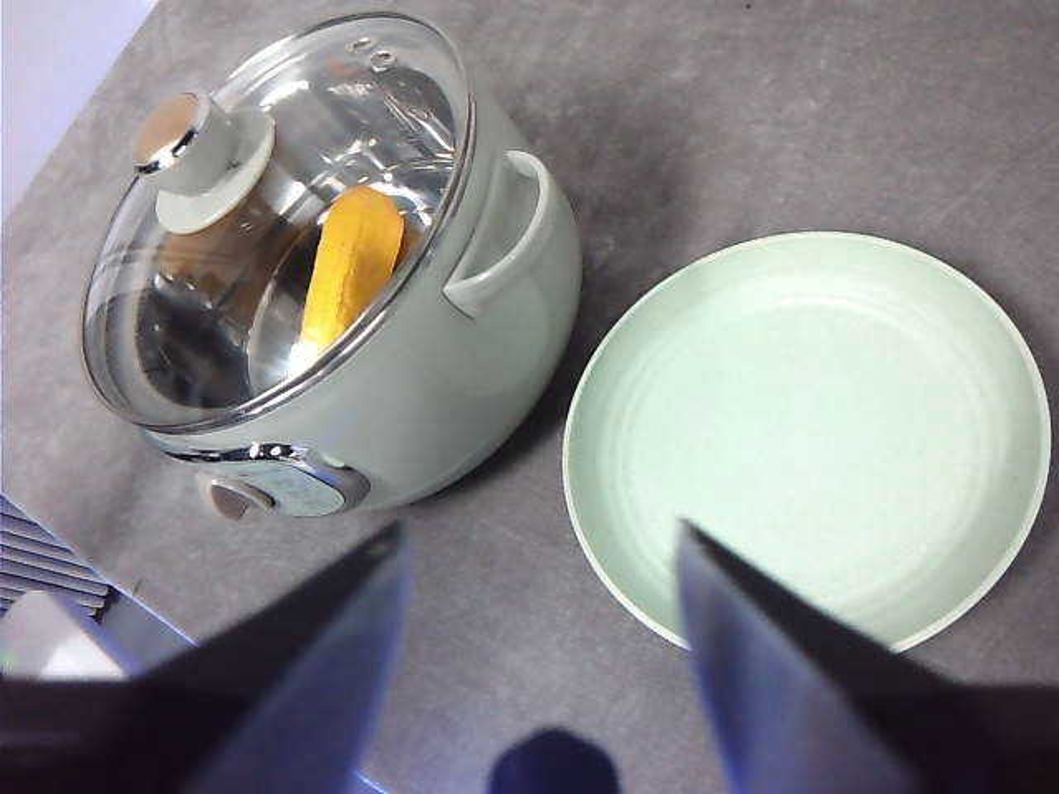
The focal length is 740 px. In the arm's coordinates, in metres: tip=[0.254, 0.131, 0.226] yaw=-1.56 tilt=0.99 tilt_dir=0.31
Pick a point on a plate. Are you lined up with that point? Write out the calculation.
Plate: pixel (811, 430)
Spot straight below the gripper: (753, 721)
Gap right in the image ≈ 0.044 m
Gap up in the image ≈ 0.118 m
Image right, in the arm's axes = (cos(yaw), sin(yaw)) = (cos(-1.56), sin(-1.56)) = (0.011, -1.000)
Image up, in the arm's axes = (-sin(yaw), cos(yaw)) = (1.000, 0.011)
Move = gap right × image right + gap up × image up = 0.044 × (0.011, -1.000) + 0.118 × (1.000, 0.011) = (0.118, -0.043) m
Goal = tip + move = (0.254, 0.131) + (0.118, -0.043) = (0.372, 0.088) m
Length of the move = √(0.118² + (-0.043)²) = 0.126 m
Lined up (within 0.02 m)? 0.126 ≥ 0.02, so no
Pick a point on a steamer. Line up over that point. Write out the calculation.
Steamer: pixel (416, 331)
Spot straight below the gripper: (753, 721)
Gap right in the image ≈ -0.101 m
Gap up in the image ≈ 0.140 m
Image right, in the arm's axes = (cos(yaw), sin(yaw)) = (cos(-1.56), sin(-1.56)) = (0.011, -1.000)
Image up, in the arm's axes = (-sin(yaw), cos(yaw)) = (1.000, 0.011)
Move = gap right × image right + gap up × image up = -0.101 × (0.011, -1.000) + 0.140 × (1.000, 0.011) = (0.139, 0.103) m
Goal = tip + move = (0.254, 0.131) + (0.139, 0.103) = (0.393, 0.234) m
Length of the move = √(0.139² + 0.103²) = 0.173 m
Lined up before moving (within 0.02 m)? 0.173 ≥ 0.02, so no
